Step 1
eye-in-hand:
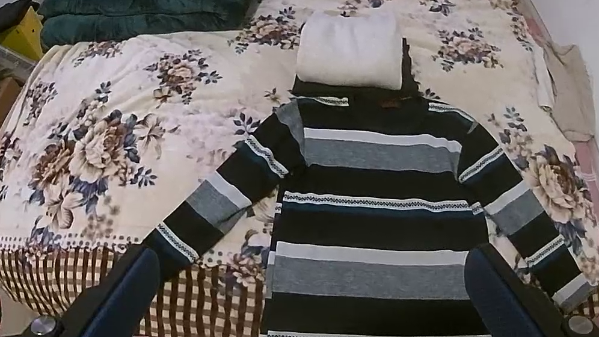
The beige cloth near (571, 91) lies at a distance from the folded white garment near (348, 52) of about 65 centimetres.
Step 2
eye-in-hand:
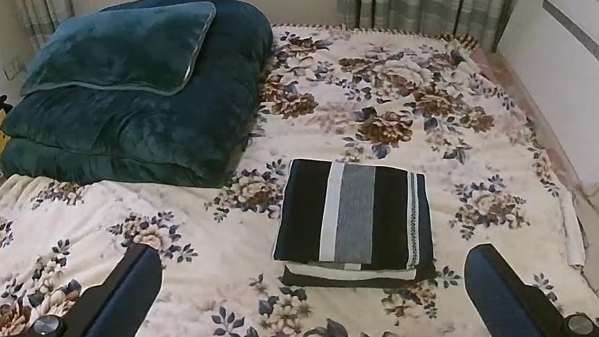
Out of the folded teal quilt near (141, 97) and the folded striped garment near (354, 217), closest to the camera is the folded striped garment.
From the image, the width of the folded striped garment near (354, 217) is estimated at 27 centimetres.
